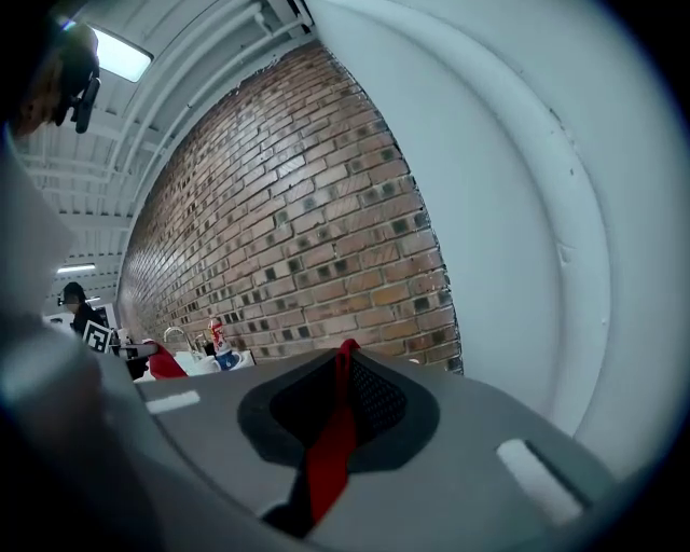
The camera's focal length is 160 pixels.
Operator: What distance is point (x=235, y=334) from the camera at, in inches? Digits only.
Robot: 26.2
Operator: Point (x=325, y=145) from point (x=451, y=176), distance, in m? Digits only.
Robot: 0.429
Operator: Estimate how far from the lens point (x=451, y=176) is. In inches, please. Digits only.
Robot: 15.3
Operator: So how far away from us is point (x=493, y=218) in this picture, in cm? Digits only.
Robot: 36.5
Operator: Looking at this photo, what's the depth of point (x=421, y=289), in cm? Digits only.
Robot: 45.5
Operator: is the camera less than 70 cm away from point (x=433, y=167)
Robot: Yes.
